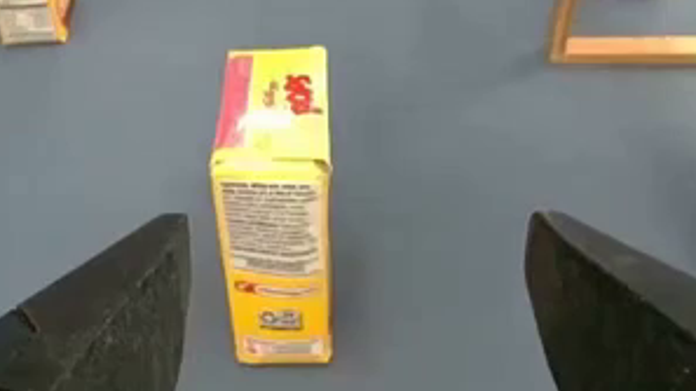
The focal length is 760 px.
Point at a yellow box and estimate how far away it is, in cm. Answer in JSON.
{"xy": [270, 160], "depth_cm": 26.6}
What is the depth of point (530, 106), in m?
0.48
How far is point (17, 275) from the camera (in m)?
0.39
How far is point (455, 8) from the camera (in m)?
0.57
